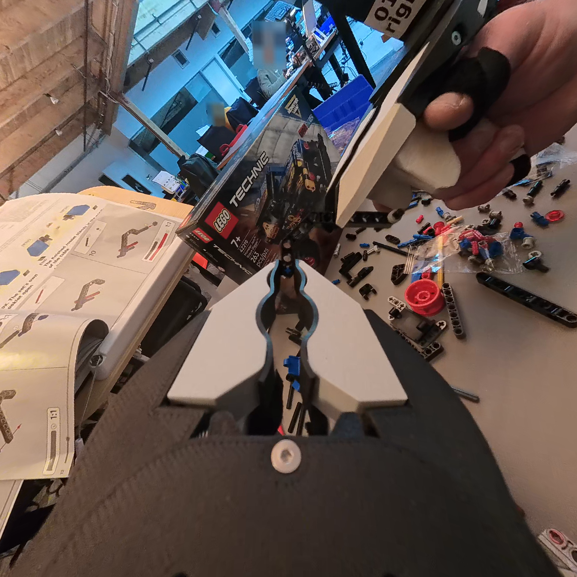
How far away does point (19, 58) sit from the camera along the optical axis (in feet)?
11.536

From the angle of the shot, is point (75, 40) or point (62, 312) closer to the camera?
point (62, 312)

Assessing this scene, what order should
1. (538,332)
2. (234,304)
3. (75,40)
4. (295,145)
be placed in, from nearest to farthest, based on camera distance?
(234,304)
(538,332)
(295,145)
(75,40)

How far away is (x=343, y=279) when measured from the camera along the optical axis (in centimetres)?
33.9

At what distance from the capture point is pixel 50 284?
0.302 m

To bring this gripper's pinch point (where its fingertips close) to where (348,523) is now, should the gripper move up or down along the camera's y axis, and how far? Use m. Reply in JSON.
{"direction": "down", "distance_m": 0.055}

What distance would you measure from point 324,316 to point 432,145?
121mm

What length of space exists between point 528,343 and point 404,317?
90 mm

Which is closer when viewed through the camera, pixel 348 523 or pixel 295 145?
pixel 348 523

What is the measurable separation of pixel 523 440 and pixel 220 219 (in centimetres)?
30.0

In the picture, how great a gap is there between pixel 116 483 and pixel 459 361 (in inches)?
8.97

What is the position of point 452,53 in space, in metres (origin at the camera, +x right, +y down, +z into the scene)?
(0.078, -0.112, 0.116)

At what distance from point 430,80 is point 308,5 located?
3.642m

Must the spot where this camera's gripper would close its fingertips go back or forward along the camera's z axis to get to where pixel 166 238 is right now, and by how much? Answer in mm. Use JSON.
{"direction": "forward", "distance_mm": 194}

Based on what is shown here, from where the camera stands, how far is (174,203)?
1.334 ft

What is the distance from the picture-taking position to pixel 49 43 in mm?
3691

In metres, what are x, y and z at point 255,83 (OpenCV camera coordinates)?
(-0.434, -2.733, 3.221)

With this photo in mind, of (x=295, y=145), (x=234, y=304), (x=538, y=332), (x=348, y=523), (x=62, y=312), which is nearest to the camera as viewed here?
(x=348, y=523)

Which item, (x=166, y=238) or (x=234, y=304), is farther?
(x=166, y=238)

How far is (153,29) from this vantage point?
4874 millimetres

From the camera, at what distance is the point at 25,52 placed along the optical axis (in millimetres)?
3527

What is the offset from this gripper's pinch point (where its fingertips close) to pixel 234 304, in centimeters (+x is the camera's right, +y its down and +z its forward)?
(-2.2, 2.2, -5.4)

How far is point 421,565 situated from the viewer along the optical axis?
0.037m

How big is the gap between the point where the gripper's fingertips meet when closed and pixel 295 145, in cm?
26.1

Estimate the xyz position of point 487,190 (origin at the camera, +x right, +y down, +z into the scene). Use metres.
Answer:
(0.143, -0.070, 0.174)

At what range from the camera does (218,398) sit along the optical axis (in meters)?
0.064

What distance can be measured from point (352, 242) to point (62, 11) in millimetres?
5748
